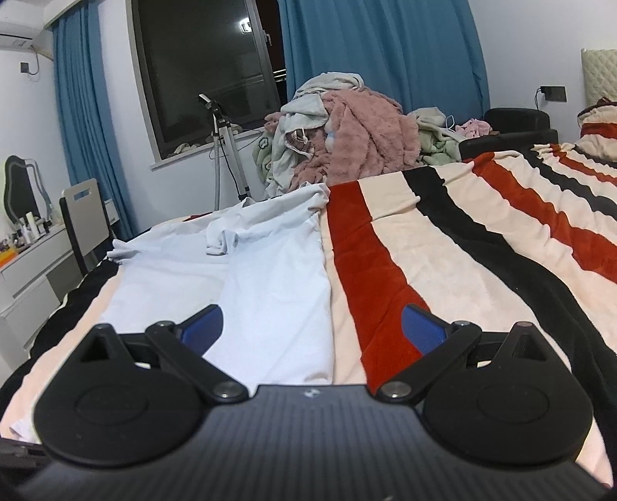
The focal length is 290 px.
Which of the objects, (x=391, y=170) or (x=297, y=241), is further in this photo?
(x=391, y=170)

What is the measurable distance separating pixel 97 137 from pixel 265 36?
132.7cm

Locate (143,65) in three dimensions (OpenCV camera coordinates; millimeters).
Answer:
(-1183, -1207, 1463)

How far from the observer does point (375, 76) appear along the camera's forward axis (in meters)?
1.541

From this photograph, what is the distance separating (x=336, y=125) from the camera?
3.805 ft

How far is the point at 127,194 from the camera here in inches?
66.55

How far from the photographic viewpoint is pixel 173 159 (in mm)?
1684

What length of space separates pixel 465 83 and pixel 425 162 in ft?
3.027

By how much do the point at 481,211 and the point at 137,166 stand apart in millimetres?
1999

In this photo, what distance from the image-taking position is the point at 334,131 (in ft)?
3.851

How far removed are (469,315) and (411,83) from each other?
173.2 cm

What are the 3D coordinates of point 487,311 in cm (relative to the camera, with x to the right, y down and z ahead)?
(19.0, 7.9, 26.7)

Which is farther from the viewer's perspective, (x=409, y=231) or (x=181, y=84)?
(x=181, y=84)

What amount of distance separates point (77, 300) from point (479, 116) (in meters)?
2.307

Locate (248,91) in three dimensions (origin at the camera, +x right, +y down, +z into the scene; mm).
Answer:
(-427, -970, 1678)

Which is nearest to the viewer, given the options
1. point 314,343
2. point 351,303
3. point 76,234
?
point 314,343

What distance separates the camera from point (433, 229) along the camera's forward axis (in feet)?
1.570

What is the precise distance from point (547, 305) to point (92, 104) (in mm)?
2313

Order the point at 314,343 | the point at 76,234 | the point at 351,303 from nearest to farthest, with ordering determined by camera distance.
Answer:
the point at 314,343
the point at 351,303
the point at 76,234

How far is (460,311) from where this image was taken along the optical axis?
27.8 cm

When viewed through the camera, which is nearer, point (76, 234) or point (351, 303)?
point (351, 303)

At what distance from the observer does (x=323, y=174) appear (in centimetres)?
129.1

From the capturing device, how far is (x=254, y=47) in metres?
1.566
